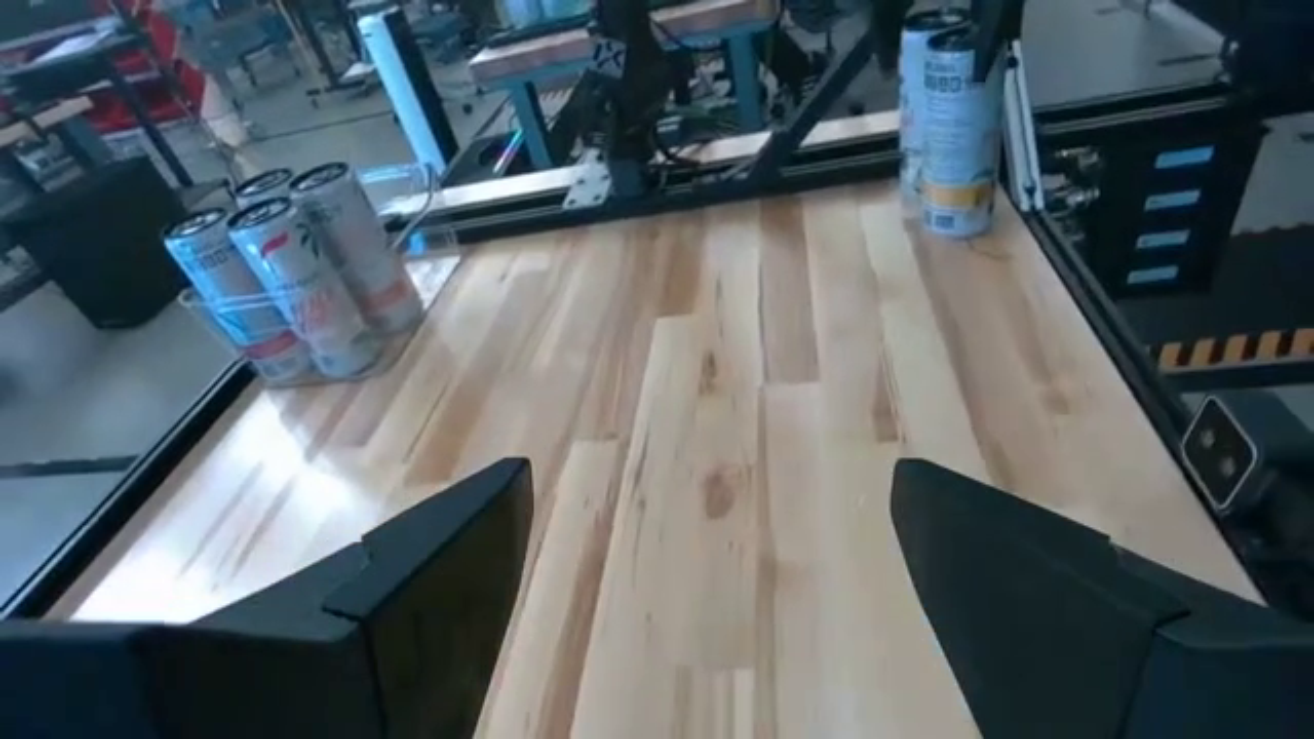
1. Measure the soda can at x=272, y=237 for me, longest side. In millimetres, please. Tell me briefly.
Roughly 160 mm.
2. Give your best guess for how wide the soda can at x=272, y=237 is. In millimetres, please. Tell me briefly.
54 mm
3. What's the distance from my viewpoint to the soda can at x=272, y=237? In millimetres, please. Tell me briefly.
The soda can at x=272, y=237 sits about 531 mm away.
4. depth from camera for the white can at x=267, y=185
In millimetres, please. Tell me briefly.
Close to 596 mm.
